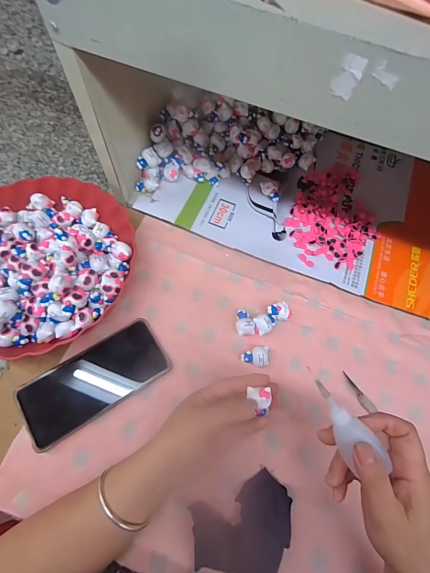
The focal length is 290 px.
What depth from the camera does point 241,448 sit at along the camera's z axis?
319mm

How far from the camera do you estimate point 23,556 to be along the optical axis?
0.255m

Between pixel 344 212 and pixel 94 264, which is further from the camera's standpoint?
pixel 344 212

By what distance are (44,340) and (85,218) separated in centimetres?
17.3

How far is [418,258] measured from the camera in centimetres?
42.8

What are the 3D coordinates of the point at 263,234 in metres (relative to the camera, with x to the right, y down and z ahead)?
(0.073, -0.078, 0.432)

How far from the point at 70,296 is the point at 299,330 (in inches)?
11.47

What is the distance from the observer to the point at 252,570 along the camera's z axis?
0.286 meters

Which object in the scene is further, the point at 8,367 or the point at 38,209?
the point at 38,209

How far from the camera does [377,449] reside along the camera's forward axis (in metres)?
0.233

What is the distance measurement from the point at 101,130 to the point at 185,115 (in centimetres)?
14.4

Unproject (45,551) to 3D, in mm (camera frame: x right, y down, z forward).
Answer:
(-150, 235, 263)

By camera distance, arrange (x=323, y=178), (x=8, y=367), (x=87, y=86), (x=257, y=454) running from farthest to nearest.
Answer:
1. (x=323, y=178)
2. (x=8, y=367)
3. (x=257, y=454)
4. (x=87, y=86)

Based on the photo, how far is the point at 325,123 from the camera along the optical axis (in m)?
0.224

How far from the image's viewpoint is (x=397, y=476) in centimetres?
22.9

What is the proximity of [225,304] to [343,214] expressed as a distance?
240 mm

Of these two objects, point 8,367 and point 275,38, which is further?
point 8,367

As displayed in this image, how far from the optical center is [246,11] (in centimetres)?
18.3

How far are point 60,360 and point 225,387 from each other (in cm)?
20.9

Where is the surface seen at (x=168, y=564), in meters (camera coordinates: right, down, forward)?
(-0.046, 0.280, 0.294)

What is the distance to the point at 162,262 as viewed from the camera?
0.424m

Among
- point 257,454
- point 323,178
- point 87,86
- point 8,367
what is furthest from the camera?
point 323,178

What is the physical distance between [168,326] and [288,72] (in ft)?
0.970
